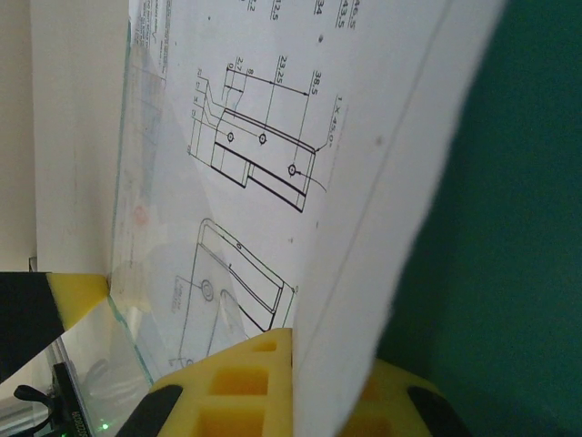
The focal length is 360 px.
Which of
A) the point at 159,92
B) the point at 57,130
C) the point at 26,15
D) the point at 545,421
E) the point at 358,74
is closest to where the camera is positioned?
the point at 545,421

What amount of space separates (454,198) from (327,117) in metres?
0.038

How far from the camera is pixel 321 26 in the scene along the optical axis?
90mm

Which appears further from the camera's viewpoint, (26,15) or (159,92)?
(26,15)

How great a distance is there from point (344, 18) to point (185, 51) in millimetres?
81

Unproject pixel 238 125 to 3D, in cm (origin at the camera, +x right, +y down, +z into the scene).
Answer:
(-1.7, -3.1, 11.8)

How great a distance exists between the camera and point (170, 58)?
5.92 inches

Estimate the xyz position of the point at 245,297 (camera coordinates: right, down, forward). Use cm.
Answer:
(-1.5, 2.7, 12.3)

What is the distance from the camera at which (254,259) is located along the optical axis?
118 millimetres

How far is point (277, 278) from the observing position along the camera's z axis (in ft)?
0.358

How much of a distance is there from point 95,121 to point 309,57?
0.634 ft

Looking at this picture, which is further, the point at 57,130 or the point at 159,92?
the point at 57,130

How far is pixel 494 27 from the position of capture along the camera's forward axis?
0.060 metres

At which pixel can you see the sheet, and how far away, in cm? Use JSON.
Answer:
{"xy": [274, 137], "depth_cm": 10.6}

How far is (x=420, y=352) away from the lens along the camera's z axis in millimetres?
74

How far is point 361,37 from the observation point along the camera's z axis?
81 millimetres

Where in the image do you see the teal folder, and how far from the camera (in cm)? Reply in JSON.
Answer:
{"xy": [509, 228], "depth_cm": 6.0}

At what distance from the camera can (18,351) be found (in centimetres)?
19.0

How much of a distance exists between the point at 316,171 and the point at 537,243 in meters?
0.052
